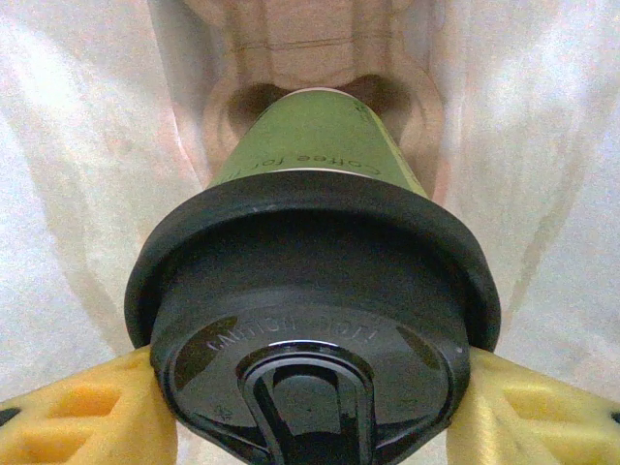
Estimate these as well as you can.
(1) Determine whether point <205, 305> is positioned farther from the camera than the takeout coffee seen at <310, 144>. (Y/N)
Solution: N
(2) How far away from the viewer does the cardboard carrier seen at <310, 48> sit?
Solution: Approx. 6.1 in
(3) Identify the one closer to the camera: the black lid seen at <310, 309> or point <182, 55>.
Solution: The black lid seen at <310, 309>
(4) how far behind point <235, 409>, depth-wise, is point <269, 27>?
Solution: Approx. 3.0 in
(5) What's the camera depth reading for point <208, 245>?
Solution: Approx. 2.8 in
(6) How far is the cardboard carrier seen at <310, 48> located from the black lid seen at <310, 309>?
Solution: Approx. 5.0 in
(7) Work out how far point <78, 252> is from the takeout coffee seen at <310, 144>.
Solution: Approx. 2.6 in
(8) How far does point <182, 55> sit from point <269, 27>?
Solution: Approx. 1.5 in
